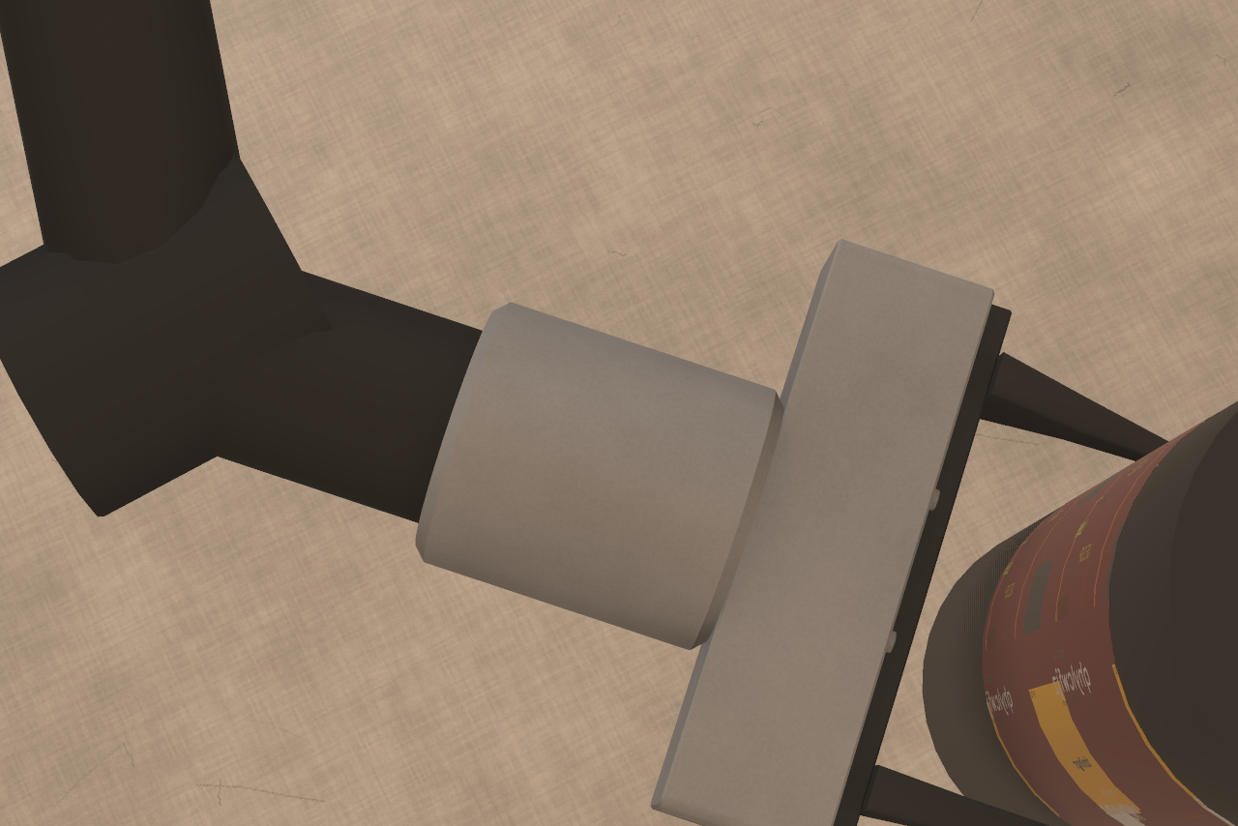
Estimate the camera's range to the surface at 657,816. about 842 millimetres
Next: the surface at 969,478 or the bottle at pixel 1103,651, which is closer to the camera? the bottle at pixel 1103,651
At what distance from the camera does the surface at 867,343 appear? about 555 millimetres
How far is the surface at 459,455 from the bottle at pixel 1103,651? about 152 millimetres
